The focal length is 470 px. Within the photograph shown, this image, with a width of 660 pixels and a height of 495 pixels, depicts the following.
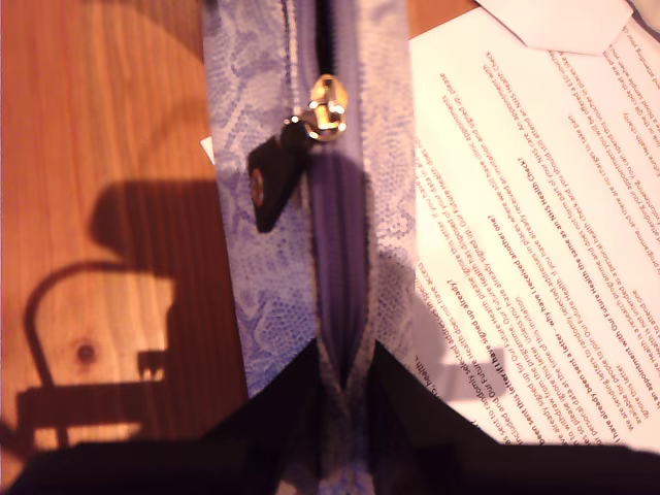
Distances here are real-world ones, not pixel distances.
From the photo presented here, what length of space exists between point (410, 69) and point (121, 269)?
0.142 metres

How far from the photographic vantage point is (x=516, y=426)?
0.618 feet

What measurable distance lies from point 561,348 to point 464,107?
110 millimetres

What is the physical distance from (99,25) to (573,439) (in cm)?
25.1

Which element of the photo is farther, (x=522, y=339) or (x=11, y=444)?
(x=522, y=339)

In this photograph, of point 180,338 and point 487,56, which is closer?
point 180,338

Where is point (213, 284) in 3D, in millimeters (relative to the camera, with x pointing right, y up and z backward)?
(-47, -13, -177)

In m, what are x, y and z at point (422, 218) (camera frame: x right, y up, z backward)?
(0.035, 0.013, -0.192)

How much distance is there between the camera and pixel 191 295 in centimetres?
17.5

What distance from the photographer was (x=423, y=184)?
0.194m

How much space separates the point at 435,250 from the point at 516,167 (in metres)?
0.052

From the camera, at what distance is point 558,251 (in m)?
0.201

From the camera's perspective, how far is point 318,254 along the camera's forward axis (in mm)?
101

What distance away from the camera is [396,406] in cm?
8.9

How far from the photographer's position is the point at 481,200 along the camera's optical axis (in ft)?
0.649

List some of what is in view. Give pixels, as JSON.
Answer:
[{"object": "zip bag", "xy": [242, 279]}]

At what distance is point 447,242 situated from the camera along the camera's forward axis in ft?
0.633
